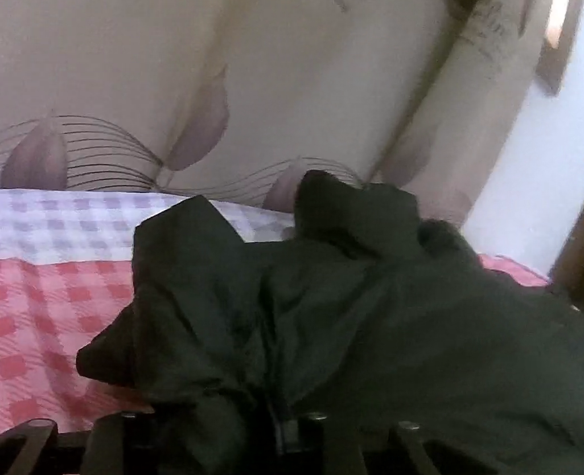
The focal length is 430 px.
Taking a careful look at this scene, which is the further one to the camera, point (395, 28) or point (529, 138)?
point (529, 138)

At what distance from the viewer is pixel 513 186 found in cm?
68.5

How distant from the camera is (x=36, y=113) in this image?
0.909 ft

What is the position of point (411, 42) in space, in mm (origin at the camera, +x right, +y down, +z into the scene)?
(131, -209, 406)

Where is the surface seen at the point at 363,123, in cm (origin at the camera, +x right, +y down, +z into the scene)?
(7.8, -12.1, 43.7)

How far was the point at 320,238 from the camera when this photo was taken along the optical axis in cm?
33.0

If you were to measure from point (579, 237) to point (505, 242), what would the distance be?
453 millimetres

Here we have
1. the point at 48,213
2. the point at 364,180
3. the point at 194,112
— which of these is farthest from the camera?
the point at 364,180

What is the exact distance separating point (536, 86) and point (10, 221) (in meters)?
0.732

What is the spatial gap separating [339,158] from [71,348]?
339 mm

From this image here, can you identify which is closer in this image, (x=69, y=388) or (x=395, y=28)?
(x=69, y=388)

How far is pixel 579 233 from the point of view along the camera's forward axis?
39.04 inches

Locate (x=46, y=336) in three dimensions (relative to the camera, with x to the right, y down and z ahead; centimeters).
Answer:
(-11.7, 4.5, 17.4)

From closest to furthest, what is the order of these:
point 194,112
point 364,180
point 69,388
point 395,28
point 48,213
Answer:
point 69,388
point 48,213
point 194,112
point 395,28
point 364,180

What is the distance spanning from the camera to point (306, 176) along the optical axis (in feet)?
1.188

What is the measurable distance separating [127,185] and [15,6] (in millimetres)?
185

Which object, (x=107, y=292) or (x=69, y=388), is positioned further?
(x=107, y=292)

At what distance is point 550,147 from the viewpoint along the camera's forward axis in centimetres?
69.5

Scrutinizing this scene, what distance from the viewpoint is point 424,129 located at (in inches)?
18.05

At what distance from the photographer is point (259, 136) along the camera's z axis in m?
0.370

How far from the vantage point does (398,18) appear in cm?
38.0

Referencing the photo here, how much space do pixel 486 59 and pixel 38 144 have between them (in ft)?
1.499

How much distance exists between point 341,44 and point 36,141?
10.68 inches
